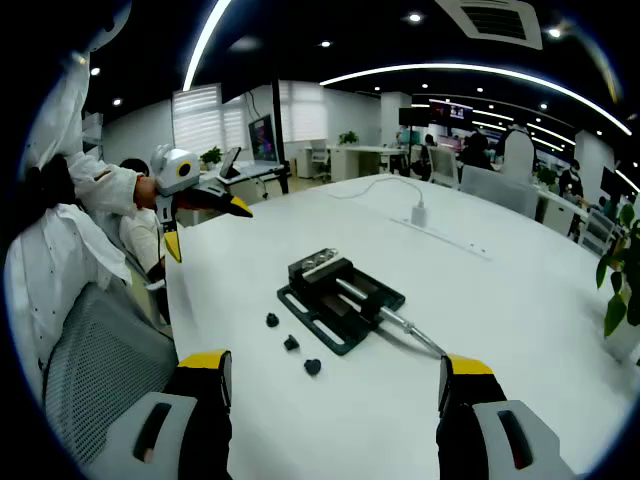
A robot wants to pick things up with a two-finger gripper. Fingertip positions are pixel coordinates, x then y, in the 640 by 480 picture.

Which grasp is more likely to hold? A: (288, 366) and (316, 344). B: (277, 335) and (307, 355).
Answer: B

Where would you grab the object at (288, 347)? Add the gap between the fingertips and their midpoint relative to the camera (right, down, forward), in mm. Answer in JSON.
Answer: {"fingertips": [[276, 348], [306, 341]], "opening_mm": 38, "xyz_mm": [-48, 109, 241]}

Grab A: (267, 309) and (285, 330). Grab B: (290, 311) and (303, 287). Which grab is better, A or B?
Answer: A

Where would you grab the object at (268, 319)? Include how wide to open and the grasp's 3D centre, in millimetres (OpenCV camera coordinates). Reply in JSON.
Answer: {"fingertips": [[263, 338], [281, 306]], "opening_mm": 61, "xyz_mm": [-79, 90, 274]}

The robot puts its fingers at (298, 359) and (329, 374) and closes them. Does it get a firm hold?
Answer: Yes

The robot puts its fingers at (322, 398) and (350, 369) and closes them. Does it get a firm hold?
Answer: No

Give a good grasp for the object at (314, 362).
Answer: [[295, 371], [331, 365]]

